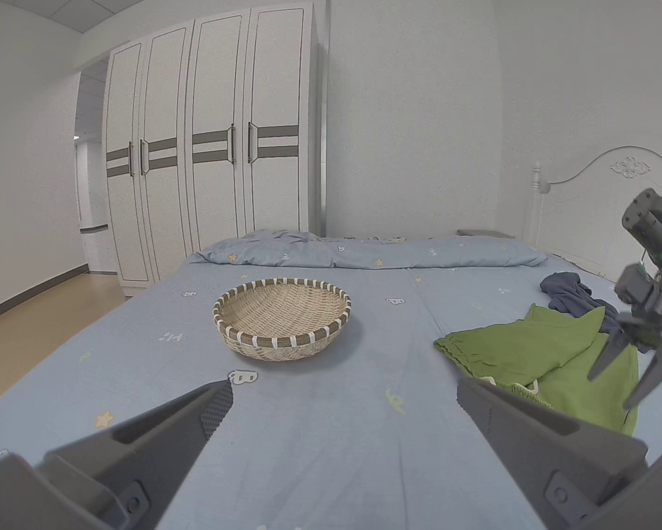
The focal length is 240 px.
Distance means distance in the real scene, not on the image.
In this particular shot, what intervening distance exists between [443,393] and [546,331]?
0.316 metres

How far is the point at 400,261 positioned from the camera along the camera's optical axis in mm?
939

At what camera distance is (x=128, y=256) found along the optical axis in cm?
153.1

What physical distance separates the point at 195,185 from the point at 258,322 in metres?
1.262

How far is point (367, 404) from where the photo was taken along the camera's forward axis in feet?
1.052

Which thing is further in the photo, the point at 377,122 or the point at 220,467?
the point at 377,122

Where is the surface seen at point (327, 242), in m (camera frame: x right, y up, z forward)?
(-0.016, 0.101, 1.079)

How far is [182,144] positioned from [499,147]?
2474 mm

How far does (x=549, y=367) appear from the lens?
298 mm

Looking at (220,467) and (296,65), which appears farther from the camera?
(296,65)

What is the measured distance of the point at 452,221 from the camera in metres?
1.921

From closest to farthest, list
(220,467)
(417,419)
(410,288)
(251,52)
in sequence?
(220,467)
(417,419)
(410,288)
(251,52)

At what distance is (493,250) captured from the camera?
96.9 cm

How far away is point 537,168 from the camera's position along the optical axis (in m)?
1.235

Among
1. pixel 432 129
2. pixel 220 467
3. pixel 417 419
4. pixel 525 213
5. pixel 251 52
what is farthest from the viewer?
pixel 432 129

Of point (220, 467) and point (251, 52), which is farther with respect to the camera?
point (251, 52)

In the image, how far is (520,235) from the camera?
153.1cm

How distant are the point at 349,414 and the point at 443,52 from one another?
8.091 feet

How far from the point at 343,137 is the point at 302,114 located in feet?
1.899

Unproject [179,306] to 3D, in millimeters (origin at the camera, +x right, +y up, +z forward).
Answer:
(-419, -115, 605)

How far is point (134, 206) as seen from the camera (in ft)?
4.653

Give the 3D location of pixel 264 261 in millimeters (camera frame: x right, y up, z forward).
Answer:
(-269, 12, 959)

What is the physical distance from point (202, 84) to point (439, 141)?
70.15 inches
